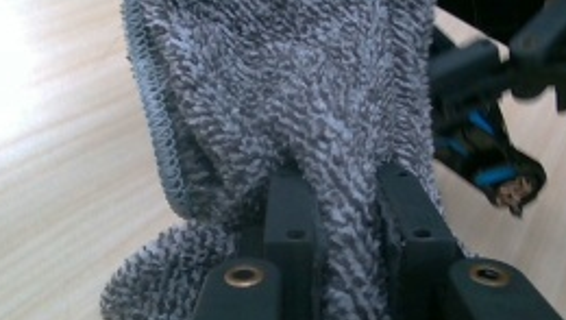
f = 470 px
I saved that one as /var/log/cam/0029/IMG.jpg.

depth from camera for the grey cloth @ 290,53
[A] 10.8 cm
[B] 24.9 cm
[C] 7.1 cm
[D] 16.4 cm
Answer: [A] 10.8 cm
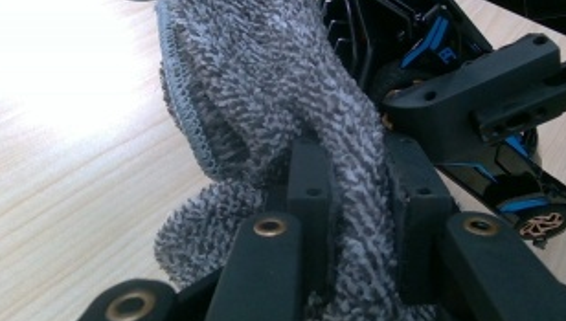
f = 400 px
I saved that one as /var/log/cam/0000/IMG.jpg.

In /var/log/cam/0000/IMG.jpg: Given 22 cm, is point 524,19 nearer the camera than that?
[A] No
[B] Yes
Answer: [A] No
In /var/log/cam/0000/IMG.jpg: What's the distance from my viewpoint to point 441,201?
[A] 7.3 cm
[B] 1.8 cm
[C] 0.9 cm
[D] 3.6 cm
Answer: [A] 7.3 cm
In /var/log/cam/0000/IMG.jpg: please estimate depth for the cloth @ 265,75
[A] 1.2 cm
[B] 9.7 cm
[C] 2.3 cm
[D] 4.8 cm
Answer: [B] 9.7 cm
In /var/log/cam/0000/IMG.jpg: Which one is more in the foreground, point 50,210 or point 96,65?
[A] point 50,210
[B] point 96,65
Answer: [A] point 50,210
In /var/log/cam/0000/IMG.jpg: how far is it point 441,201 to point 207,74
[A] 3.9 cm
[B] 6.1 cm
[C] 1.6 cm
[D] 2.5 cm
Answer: [B] 6.1 cm
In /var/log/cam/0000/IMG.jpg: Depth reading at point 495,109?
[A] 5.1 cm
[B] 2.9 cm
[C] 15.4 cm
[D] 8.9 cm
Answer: [D] 8.9 cm
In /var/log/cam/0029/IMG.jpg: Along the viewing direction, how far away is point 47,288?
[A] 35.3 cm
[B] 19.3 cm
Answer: [B] 19.3 cm
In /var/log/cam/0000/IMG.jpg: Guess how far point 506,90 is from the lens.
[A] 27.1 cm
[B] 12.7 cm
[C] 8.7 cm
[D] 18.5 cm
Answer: [C] 8.7 cm
